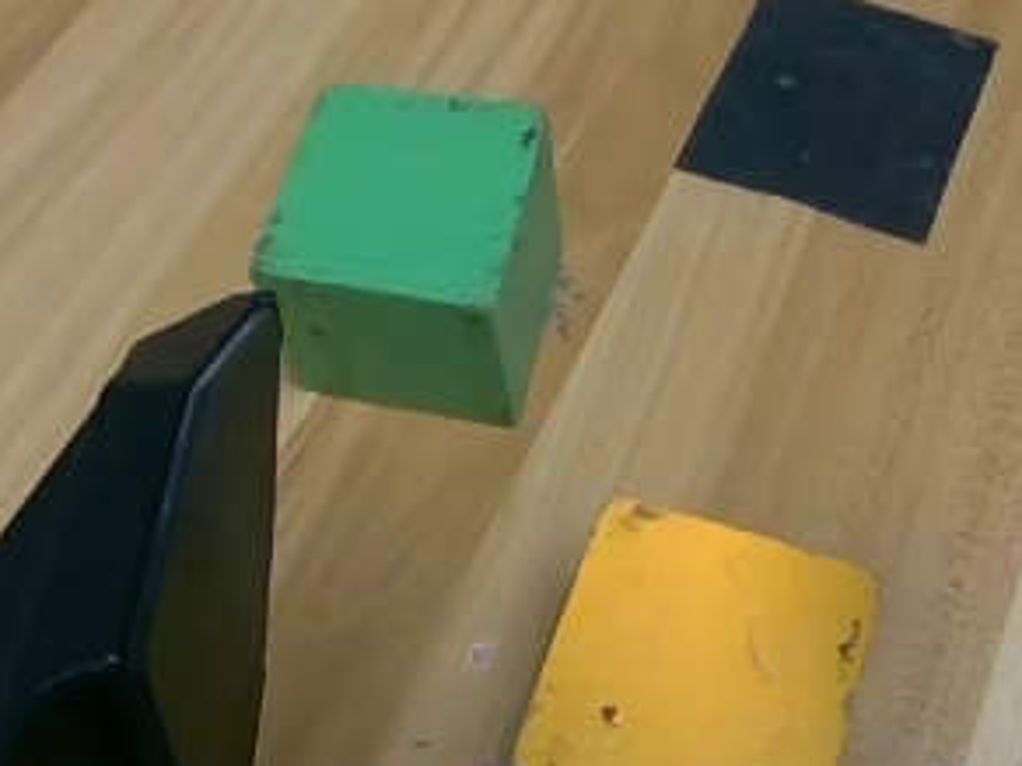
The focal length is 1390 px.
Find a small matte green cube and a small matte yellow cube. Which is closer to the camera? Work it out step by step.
Small matte green cube: at (411, 250), depth ≈ 21.6 cm
Small matte yellow cube: at (705, 655), depth ≈ 17.8 cm
Depths: 17.8 < 21.6
Answer: small matte yellow cube
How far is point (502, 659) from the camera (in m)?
0.217
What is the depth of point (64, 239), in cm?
27.2
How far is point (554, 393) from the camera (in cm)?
24.4
